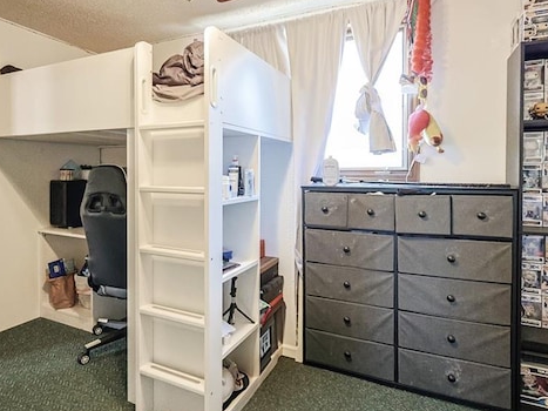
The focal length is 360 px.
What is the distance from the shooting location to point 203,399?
1.77m

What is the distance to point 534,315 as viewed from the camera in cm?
224

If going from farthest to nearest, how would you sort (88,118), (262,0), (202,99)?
(262,0)
(88,118)
(202,99)

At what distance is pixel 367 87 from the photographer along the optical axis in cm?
234

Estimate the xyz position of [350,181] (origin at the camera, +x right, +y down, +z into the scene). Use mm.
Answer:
(513, -170, 2517)

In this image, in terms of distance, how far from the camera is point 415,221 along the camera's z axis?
2.12 metres

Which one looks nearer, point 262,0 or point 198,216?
point 198,216

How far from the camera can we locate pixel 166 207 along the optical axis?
1851 mm

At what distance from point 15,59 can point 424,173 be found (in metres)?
3.26

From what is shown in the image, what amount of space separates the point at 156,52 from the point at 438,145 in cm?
251

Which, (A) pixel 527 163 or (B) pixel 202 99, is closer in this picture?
(B) pixel 202 99

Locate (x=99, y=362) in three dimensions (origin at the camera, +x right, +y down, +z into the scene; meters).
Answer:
(-1.20, 1.07, 2.37)

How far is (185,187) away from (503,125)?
189 centimetres

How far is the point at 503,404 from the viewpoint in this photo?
2.03m

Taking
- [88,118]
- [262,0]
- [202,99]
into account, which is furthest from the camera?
[262,0]

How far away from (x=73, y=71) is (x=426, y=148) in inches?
88.8

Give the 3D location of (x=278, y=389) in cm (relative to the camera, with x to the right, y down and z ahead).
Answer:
(2, 109, 220)

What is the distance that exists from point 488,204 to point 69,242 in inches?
129

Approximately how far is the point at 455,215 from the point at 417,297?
1.67 ft

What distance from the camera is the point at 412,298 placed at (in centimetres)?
215

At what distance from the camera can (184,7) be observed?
2499 mm

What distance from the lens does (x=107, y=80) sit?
191cm

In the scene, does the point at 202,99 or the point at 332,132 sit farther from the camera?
the point at 332,132
